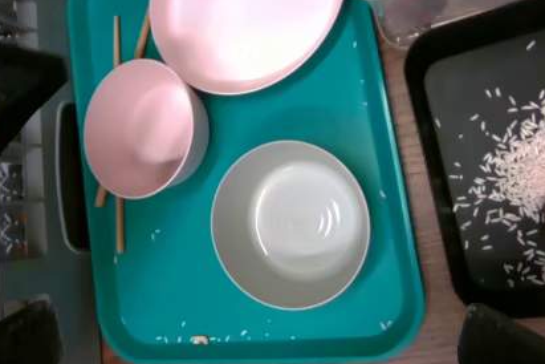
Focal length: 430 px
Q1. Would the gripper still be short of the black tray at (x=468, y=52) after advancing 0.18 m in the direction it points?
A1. Yes.

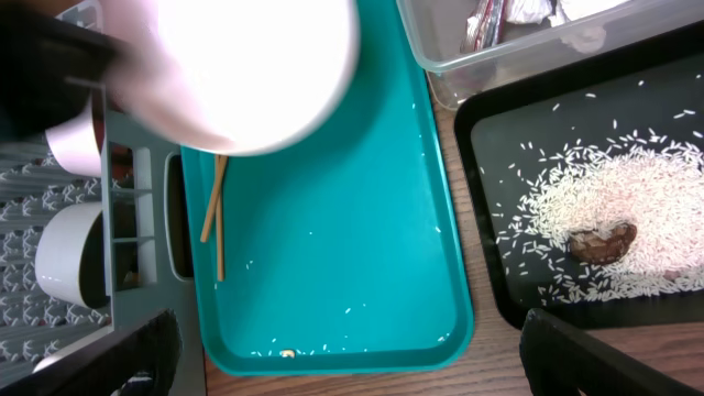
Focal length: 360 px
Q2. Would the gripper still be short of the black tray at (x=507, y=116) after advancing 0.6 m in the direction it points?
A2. No.

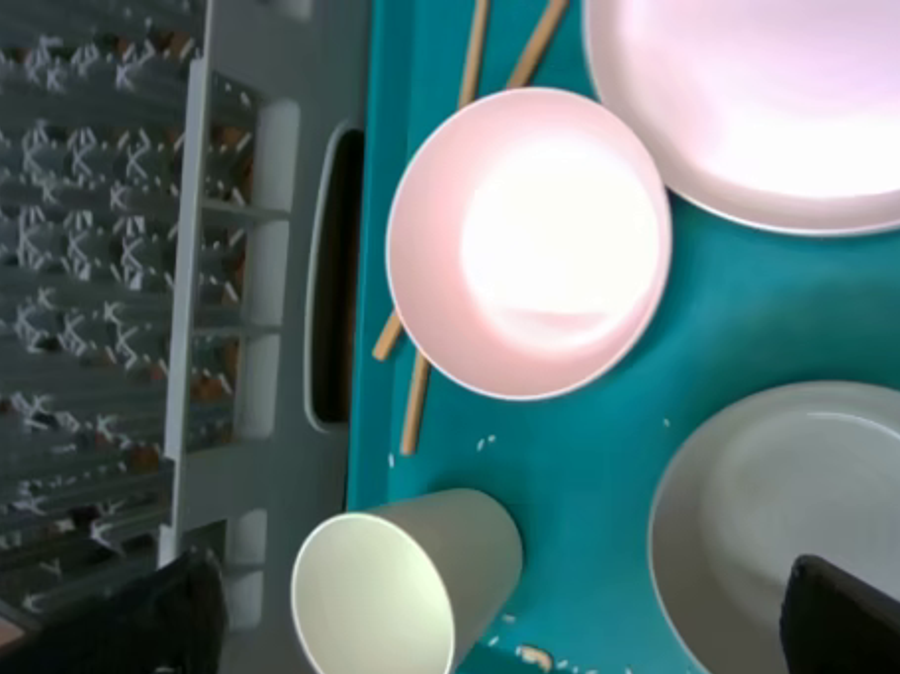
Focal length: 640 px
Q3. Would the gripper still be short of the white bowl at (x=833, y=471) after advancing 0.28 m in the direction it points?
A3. No.

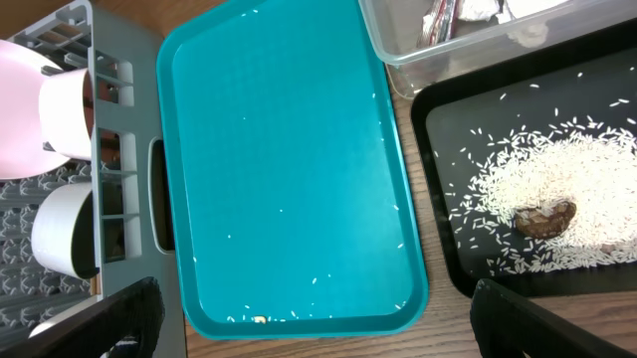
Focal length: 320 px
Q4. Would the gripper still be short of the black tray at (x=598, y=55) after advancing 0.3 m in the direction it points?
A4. No.

